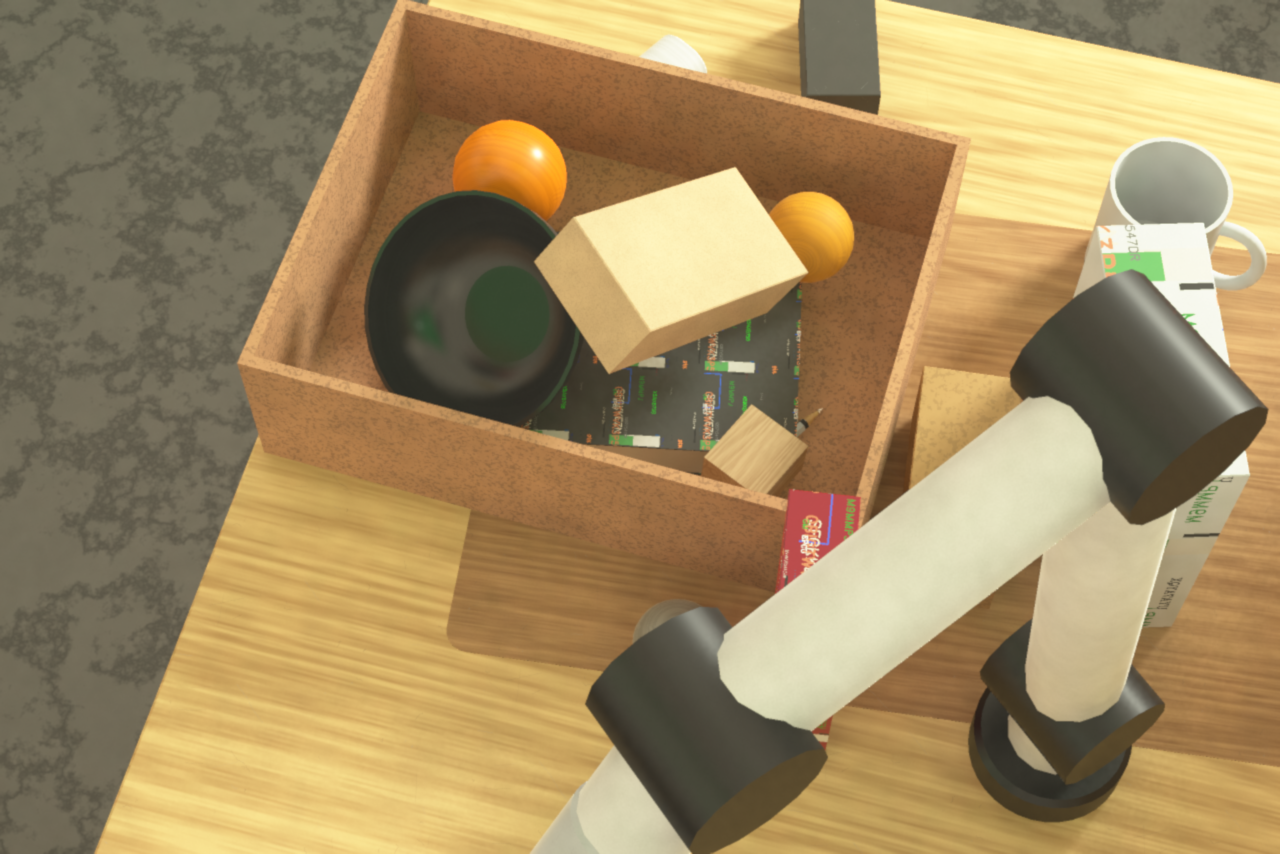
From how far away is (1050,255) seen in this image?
1620 mm

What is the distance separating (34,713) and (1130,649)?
140.8 cm

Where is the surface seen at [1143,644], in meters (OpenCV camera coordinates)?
(0.323, 0.140, 1.481)

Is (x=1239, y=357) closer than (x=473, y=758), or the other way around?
(x=473, y=758)

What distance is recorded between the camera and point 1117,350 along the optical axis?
0.95 metres

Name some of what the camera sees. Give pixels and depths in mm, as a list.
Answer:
- box [840, 53]: 1646 mm

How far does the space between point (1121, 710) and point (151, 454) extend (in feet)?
4.60

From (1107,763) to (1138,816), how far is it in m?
0.07

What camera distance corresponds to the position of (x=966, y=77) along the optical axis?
1.69 meters

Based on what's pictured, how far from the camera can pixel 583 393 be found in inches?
59.94

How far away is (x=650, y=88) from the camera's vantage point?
1.57 meters

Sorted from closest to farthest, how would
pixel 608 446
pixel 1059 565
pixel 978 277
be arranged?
pixel 1059 565 < pixel 608 446 < pixel 978 277

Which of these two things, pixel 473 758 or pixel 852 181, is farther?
pixel 852 181

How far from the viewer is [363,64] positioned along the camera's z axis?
106.57 inches

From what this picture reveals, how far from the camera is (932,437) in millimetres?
1469

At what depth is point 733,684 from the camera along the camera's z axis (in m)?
0.99

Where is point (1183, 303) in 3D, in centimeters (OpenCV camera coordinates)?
(31.8, -7.2, 135.1)

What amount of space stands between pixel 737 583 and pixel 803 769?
1.647 feet
